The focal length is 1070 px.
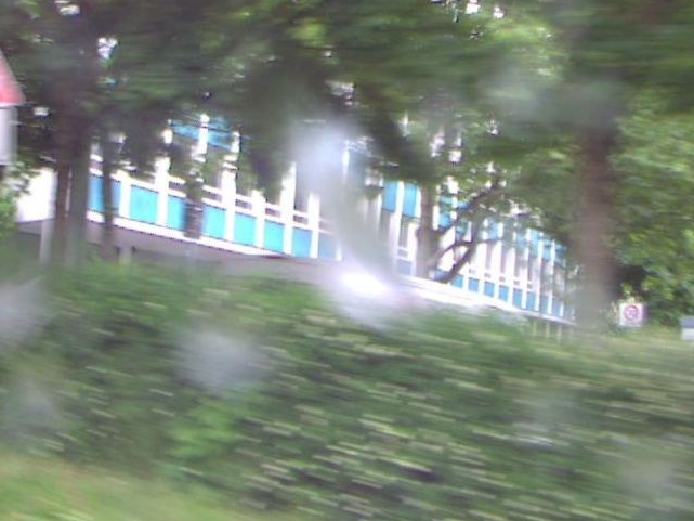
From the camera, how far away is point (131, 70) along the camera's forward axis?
7382mm

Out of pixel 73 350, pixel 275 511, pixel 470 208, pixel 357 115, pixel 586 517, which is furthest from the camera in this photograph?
pixel 470 208

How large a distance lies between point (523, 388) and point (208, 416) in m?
2.20

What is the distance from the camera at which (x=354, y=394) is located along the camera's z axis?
6.54 m

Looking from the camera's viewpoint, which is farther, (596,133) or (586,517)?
(596,133)

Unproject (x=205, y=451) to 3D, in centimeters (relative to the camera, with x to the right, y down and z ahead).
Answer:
(-97, 124, 710)

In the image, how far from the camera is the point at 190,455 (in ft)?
22.9

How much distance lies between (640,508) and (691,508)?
1.15ft

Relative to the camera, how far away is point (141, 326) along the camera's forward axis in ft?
24.2

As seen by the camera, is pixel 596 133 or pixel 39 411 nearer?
pixel 596 133

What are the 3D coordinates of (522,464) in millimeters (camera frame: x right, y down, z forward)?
(987, 1115, 6081)

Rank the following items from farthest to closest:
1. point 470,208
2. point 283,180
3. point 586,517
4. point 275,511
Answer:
point 470,208
point 283,180
point 275,511
point 586,517

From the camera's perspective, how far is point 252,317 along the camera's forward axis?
22.3 feet

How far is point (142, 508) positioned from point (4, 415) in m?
2.27

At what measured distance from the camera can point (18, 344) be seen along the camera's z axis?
8.04 metres

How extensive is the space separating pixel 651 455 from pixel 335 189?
6441mm

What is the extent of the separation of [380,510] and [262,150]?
101 inches

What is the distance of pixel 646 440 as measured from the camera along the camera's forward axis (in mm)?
5688

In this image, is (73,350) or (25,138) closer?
(73,350)

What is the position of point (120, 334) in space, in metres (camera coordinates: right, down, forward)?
(-1.63, 0.51, 7.54)

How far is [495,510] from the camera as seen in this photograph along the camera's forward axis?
619 centimetres

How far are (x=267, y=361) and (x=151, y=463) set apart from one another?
4.08 ft

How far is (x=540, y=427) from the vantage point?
244 inches
